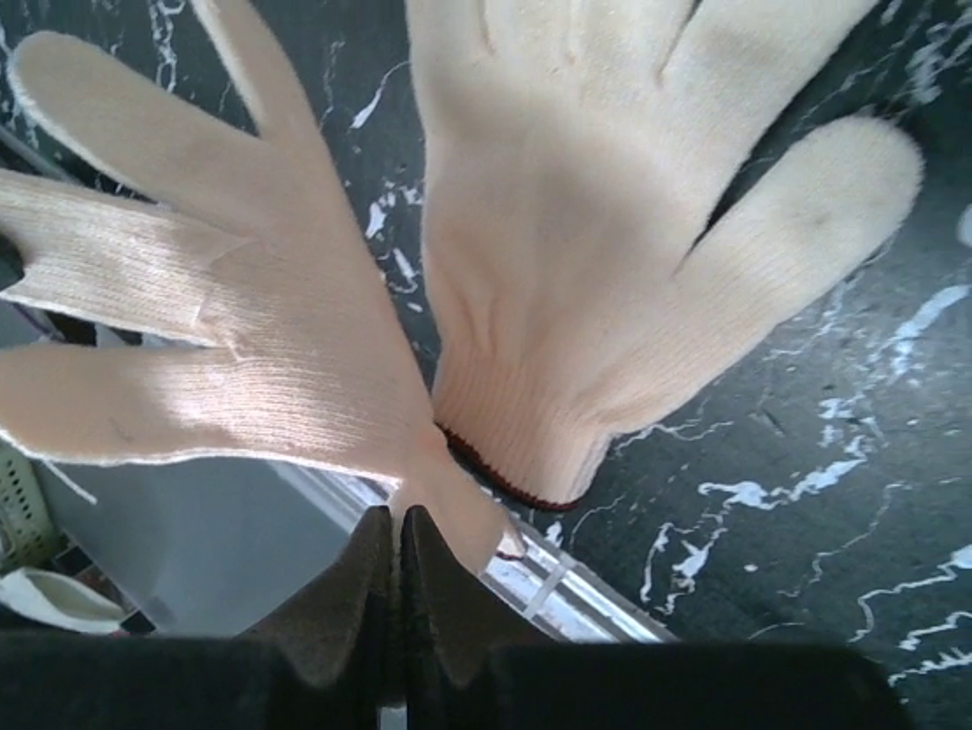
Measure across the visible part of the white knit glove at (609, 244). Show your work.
Actual span ≈ 14.2 cm
Opposite edges: (424, 257), (899, 226)
Apparent span = √((899 - 424)² + (257 - 226)²) = 476 px
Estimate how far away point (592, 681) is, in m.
0.032
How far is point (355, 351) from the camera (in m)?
0.171
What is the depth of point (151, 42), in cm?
29.0
